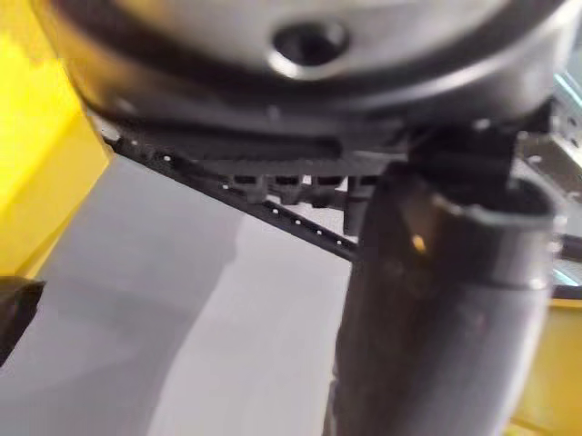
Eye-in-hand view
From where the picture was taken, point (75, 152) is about 350 mm away.
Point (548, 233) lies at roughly 42 mm from the camera.
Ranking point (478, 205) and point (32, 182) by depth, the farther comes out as point (32, 182).
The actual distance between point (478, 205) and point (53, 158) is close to 416 mm.
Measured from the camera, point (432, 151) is 51 mm away.
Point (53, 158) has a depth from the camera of 306 mm.
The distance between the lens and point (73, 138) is 330 mm.
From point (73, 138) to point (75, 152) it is 27 mm.
